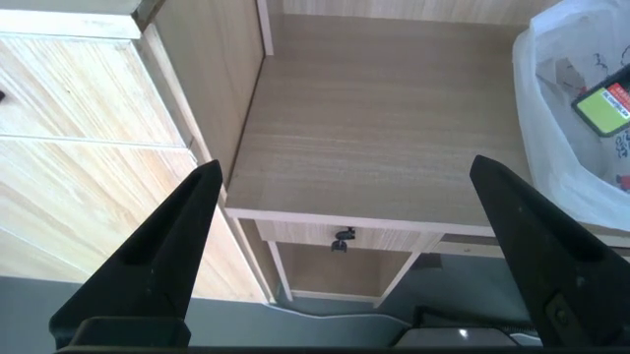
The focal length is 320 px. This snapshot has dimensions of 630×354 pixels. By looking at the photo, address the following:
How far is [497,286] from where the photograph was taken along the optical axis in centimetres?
107.2

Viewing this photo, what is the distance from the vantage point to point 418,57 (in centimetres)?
60.5

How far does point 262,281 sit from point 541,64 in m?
0.72

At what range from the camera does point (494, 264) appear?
1.12 meters

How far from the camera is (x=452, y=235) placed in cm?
51.4

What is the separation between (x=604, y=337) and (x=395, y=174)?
397 millimetres

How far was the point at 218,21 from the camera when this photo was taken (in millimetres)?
374

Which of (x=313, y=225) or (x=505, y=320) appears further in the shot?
(x=505, y=320)

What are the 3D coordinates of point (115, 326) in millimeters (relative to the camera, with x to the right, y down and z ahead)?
(-40, 29, 66)

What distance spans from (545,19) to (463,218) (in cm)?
32.6

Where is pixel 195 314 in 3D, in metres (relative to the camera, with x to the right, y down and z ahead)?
(-0.367, 0.405, 1.035)

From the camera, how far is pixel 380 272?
94.2 cm

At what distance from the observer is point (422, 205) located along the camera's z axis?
43.6cm

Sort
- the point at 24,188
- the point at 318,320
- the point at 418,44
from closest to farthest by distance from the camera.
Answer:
1. the point at 24,188
2. the point at 418,44
3. the point at 318,320

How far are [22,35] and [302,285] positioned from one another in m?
0.83

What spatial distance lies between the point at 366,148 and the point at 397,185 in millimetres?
73

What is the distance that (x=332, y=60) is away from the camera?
59.7 centimetres

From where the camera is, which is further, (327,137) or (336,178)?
(327,137)

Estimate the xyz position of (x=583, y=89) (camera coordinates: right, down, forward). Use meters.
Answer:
(0.435, -0.153, 0.525)

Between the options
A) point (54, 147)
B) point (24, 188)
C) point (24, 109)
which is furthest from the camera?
point (24, 188)

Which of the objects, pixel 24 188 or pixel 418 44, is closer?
pixel 24 188

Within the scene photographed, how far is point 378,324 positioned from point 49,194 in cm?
89.6

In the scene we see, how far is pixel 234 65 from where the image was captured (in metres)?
0.45
